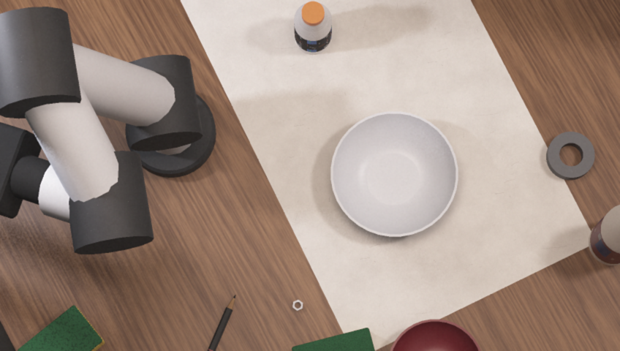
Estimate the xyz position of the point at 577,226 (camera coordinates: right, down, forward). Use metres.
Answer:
(0.358, 0.068, 2.398)

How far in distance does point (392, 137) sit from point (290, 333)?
11.71 inches

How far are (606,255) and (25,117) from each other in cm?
80.3

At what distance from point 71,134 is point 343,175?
1.726 feet

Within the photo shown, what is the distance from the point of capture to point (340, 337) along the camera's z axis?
7.684 feet

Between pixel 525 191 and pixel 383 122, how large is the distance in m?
0.213

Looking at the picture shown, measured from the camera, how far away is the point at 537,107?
2.429 meters

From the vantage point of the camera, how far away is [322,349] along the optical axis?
2.339 m

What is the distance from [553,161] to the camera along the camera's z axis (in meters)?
2.395

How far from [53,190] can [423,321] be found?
56.5 cm

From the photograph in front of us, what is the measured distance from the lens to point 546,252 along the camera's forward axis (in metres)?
2.392

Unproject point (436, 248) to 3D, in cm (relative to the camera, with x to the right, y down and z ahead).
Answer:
(17.0, 9.8, 239.3)

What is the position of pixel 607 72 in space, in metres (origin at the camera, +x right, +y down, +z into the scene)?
(0.405, -0.141, 2.438)

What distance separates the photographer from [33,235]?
7.869 ft

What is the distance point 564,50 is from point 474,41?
0.122m

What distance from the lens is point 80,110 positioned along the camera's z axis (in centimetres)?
196.5

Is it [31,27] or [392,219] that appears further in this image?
[392,219]

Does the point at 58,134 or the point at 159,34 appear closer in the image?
the point at 58,134

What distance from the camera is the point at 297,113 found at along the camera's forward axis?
2428 mm

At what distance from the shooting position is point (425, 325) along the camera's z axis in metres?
2.348

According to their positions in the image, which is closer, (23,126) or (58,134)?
(58,134)
